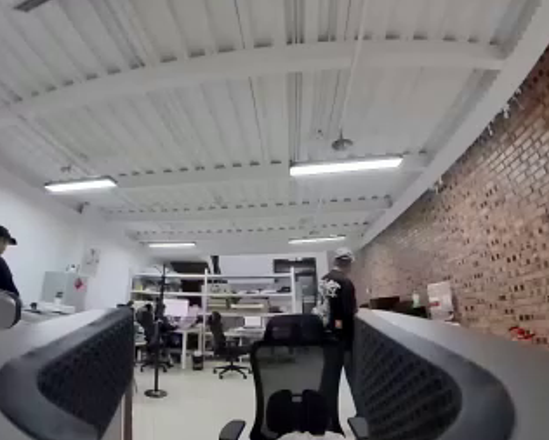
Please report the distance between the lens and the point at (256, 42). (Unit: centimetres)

Relative to the camera, the point at (256, 42) sits at a depth of 161.9 centimetres.

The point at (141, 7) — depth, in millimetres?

Measured from the camera, the point at (141, 7) is 1231 millimetres away.

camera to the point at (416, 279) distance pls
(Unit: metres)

In this image, the depth of the point at (416, 279) is roughly 3.700 metres.

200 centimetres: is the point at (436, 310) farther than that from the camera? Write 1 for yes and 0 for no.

1

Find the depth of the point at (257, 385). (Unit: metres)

The camera sees the point at (257, 385) at a depth of 1.390 metres.

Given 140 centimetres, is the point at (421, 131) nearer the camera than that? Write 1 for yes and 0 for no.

0

